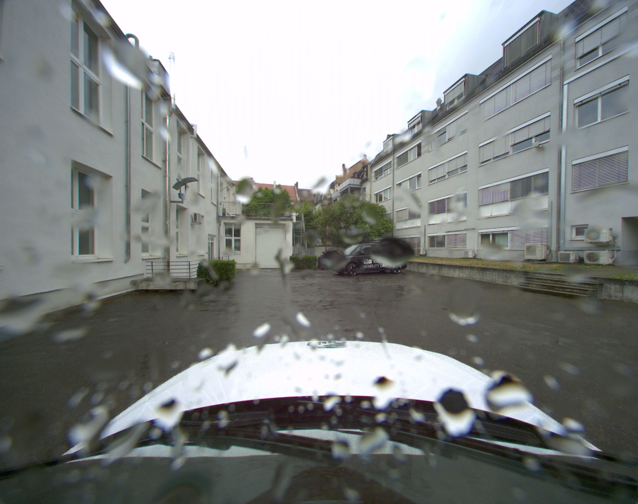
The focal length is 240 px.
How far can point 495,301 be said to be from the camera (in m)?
6.90

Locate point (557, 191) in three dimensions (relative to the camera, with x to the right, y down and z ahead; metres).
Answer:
(12.55, -3.12, 12.78)

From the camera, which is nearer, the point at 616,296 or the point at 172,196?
the point at 616,296

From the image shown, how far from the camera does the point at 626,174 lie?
10.5m

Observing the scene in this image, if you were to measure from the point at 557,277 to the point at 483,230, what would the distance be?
9.58 m

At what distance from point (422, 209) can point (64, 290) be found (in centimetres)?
2391

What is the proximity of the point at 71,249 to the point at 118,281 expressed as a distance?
6.48 feet

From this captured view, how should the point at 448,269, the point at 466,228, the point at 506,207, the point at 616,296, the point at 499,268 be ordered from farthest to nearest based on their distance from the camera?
the point at 466,228 → the point at 506,207 → the point at 448,269 → the point at 499,268 → the point at 616,296

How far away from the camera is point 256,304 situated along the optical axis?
63.2 ft

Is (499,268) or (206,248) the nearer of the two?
(499,268)

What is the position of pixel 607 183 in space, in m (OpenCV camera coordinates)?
(13.14, -3.08, 11.04)

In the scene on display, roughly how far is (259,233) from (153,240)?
10.1 metres

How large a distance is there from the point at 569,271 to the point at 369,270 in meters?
8.31

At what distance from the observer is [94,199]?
690cm

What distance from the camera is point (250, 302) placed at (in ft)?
62.0

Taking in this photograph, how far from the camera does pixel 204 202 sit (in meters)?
15.2

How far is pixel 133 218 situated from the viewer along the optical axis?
7897 millimetres

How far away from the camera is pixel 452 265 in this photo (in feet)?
41.8

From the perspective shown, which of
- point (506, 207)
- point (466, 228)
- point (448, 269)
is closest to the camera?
point (448, 269)

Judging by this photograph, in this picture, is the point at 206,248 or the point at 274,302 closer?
the point at 206,248

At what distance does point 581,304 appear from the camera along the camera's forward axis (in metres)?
6.52

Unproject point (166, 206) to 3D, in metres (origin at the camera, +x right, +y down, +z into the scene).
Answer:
(-6.41, -1.76, 9.76)

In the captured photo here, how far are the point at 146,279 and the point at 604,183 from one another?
19297 mm
